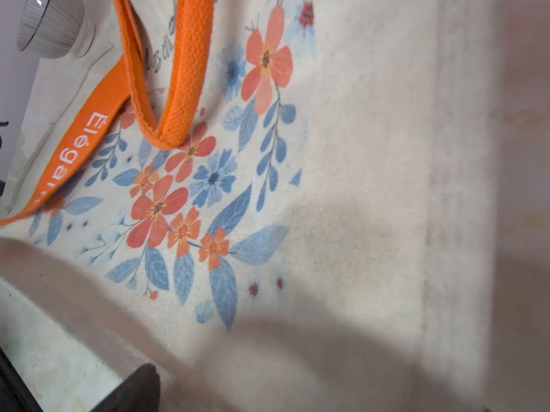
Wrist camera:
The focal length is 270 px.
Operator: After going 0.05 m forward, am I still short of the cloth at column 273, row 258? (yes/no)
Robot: No
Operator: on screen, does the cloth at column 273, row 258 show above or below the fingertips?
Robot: Above
